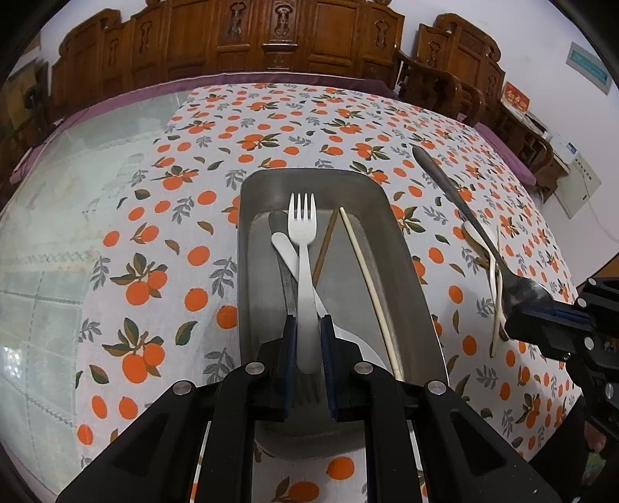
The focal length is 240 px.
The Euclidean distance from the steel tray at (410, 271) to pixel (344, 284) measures 0.060 metres.
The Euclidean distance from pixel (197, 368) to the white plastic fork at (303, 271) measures 0.109 metres.
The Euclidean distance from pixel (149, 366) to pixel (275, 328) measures 0.110 metres.
